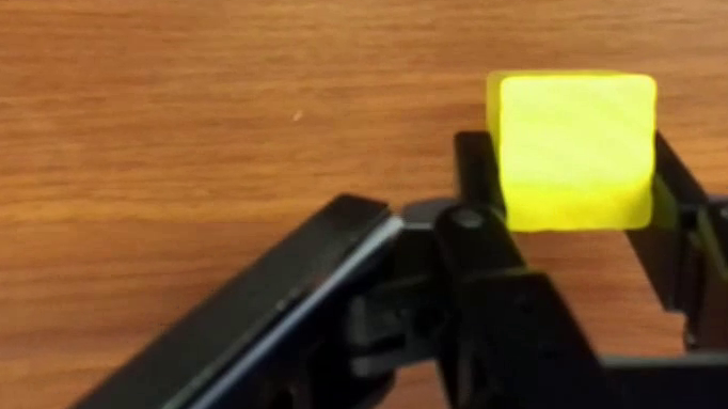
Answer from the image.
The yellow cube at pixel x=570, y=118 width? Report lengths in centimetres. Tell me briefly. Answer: To fit around the yellow cube at pixel x=570, y=118, the fingers should spread 3.1cm.
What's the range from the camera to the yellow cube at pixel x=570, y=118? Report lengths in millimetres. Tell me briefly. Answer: The yellow cube at pixel x=570, y=118 lies at roughly 157mm from the camera.
